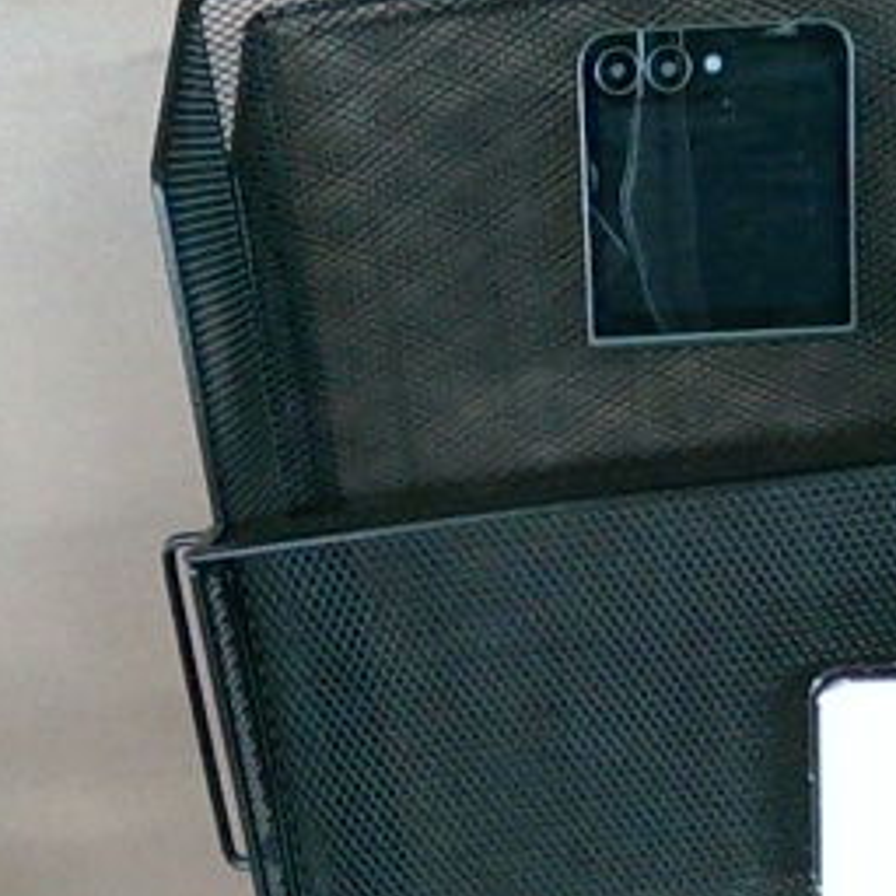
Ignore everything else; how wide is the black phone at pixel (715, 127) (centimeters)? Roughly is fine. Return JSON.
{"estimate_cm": 7}

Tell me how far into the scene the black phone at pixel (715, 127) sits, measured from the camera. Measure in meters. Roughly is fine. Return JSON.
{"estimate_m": 0.35}

